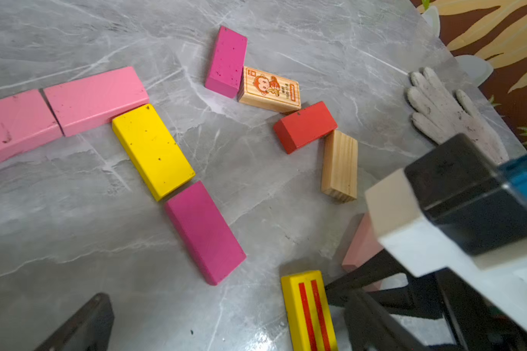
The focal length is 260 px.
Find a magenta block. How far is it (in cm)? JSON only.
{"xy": [203, 231], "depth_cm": 17.2}
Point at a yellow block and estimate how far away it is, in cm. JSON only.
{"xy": [152, 150], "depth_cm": 17.7}
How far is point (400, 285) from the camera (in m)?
0.24
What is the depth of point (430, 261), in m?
0.10
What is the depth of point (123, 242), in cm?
16.6
